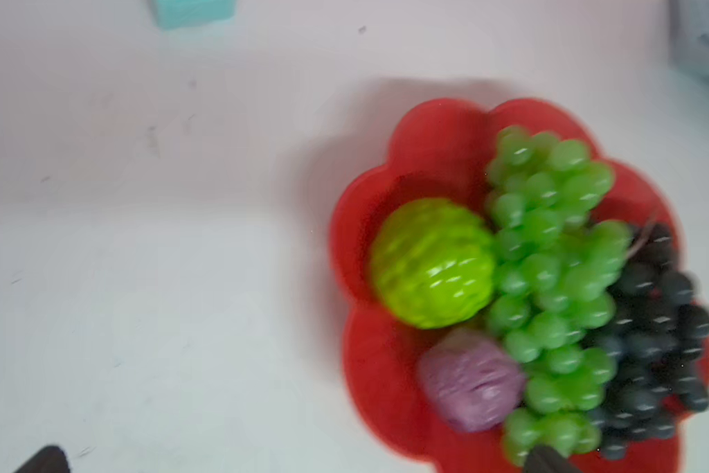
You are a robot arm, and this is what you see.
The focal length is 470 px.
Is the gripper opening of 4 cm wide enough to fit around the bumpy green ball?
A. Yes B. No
B
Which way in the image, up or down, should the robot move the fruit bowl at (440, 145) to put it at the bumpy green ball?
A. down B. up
A
